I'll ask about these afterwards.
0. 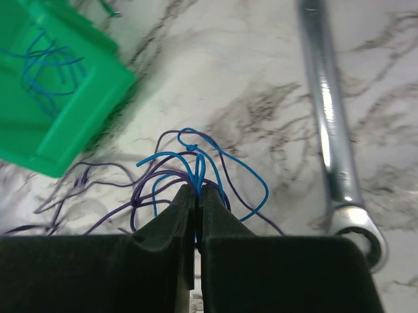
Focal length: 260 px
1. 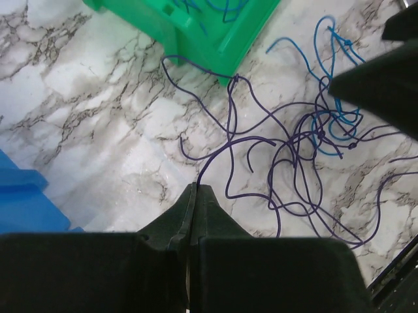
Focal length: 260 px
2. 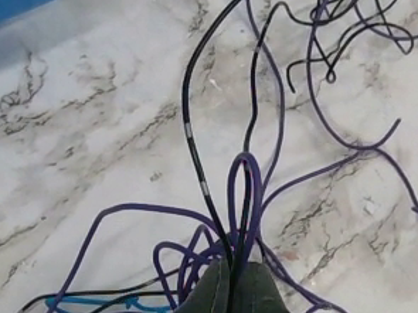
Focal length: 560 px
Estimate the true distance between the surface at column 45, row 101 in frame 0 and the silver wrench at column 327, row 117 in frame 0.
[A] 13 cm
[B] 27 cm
B

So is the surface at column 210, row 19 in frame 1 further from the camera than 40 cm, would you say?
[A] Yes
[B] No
B

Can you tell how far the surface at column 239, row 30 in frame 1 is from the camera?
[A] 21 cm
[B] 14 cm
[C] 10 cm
A

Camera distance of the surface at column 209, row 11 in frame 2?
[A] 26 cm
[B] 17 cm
A

